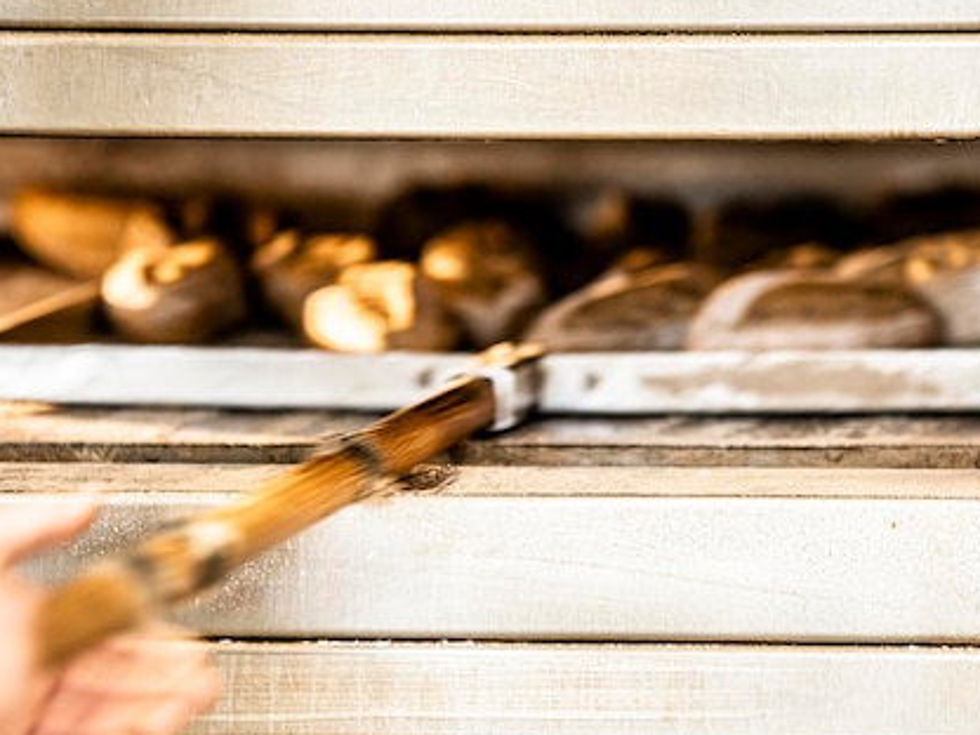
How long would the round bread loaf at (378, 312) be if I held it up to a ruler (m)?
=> approximately 0.119 metres
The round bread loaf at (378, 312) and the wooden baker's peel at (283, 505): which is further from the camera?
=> the round bread loaf
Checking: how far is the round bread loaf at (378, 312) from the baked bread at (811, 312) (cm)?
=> approximately 33.2 centimetres
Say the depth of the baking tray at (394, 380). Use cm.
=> approximately 176.9 centimetres
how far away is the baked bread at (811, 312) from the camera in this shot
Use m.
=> approximately 1.863 metres
